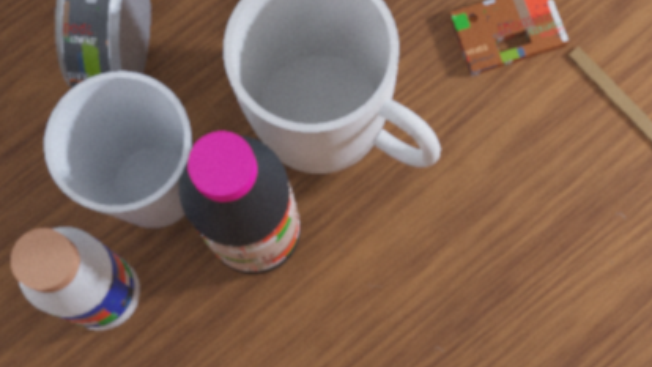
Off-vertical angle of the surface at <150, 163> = 90 degrees
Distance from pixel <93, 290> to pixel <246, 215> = 0.10 meters
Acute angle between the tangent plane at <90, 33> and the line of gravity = 60 degrees
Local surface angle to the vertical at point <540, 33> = 90 degrees
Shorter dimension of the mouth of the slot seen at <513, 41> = 0.01 meters
